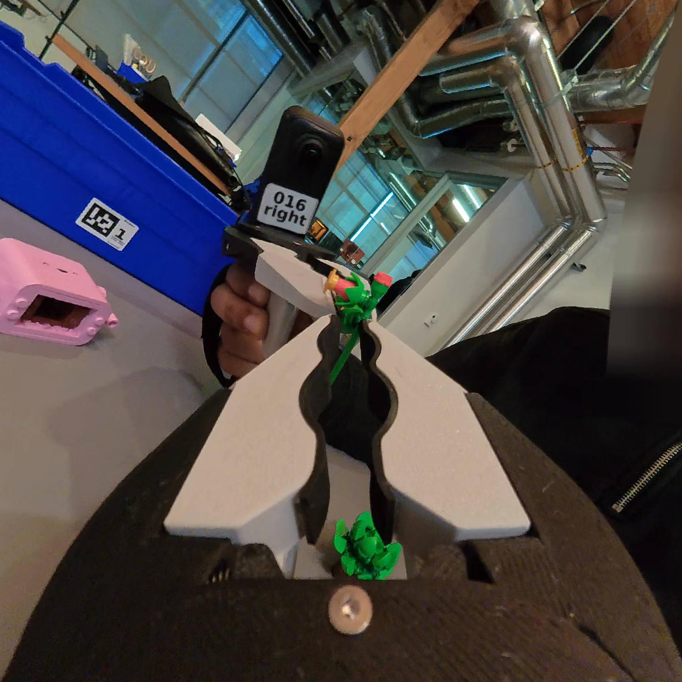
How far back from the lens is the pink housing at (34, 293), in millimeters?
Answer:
The depth of the pink housing at (34, 293) is 200 mm.
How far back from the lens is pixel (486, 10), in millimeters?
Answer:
The depth of pixel (486, 10) is 2811 mm.
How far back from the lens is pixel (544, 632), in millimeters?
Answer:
The depth of pixel (544, 632) is 45 mm.
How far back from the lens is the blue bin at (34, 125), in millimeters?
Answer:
The depth of the blue bin at (34, 125) is 301 mm.
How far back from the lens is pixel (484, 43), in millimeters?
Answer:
The depth of pixel (484, 43) is 2371 mm.
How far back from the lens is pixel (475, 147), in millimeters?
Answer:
The depth of pixel (475, 147) is 3831 mm.
